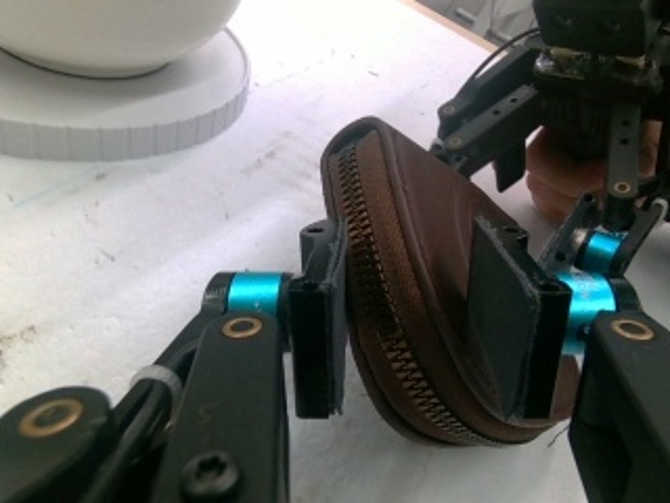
Prompt: Estimate the camera's range to the bowl at column 91, row 32.
(1) 27.1 centimeters
(2) 16.9 centimeters
Response: (2) 16.9 centimeters

Prompt: Estimate the camera's range to the pouch at column 428, row 273.
(1) 10.9 centimeters
(2) 7.5 centimeters
(3) 5.2 centimeters
Response: (1) 10.9 centimeters

Prompt: Estimate the camera's range to the spot at column 394, row 365.
(1) 22.7 centimeters
(2) 4.9 centimeters
(3) 49.0 centimeters
(4) 10.5 centimeters
Response: (4) 10.5 centimeters

Prompt: Estimate the camera's range to the spot at column 101, row 32.
(1) 24.8 centimeters
(2) 17.0 centimeters
Response: (2) 17.0 centimeters

Prompt: Estimate the camera's range to the spot at column 482, row 97.
(1) 12.9 centimeters
(2) 20.4 centimeters
(3) 8.2 centimeters
Response: (2) 20.4 centimeters

Prompt: Estimate the camera's range to the spot at column 19, row 210.
(1) 166.8 centimeters
(2) 76.4 centimeters
(3) 16.0 centimeters
(4) 35.0 centimeters
Response: (3) 16.0 centimeters

